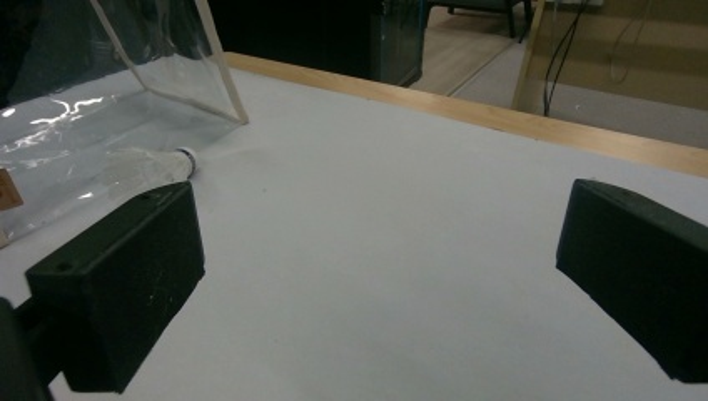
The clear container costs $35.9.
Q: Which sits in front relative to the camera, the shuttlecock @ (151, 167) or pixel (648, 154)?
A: The shuttlecock @ (151, 167)
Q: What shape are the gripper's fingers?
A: Blocky, with angled edges
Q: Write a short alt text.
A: A robot gripper's two black jaws reach over a pale tabletop, with a clear plastic container at the left.
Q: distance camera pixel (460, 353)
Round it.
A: 0.20 m
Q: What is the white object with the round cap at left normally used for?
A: It looks like a shuttlecock, which is hit back and forth in badminton.
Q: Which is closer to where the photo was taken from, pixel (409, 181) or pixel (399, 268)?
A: Pixel (399, 268)
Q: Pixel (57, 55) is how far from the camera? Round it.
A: 0.45 m
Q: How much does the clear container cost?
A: The clear container costs $35.9.
